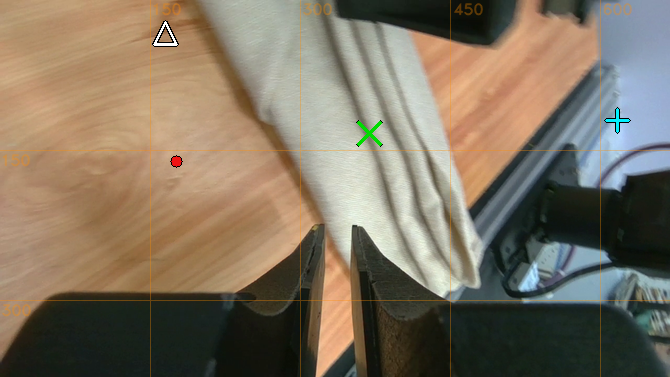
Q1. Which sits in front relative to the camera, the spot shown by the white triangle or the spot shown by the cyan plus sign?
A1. spot shown by the white triangle

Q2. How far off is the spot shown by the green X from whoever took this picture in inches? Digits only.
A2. 8.1

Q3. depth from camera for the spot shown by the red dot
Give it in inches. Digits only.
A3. 5.7

